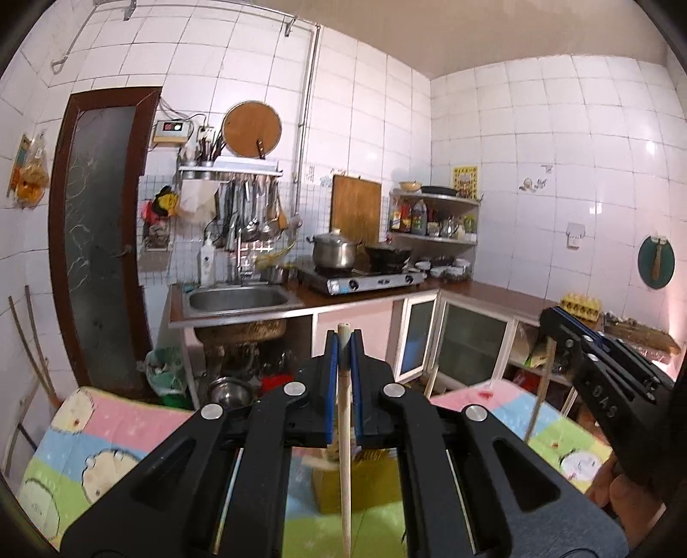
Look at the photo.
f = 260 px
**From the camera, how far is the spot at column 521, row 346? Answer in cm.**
124 cm

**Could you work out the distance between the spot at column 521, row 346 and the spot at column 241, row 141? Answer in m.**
1.99 m

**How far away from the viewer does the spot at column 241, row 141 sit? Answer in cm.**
130 cm

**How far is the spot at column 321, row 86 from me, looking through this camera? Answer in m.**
1.51 m

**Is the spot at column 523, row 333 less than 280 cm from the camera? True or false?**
true

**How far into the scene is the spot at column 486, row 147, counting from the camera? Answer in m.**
1.79 m

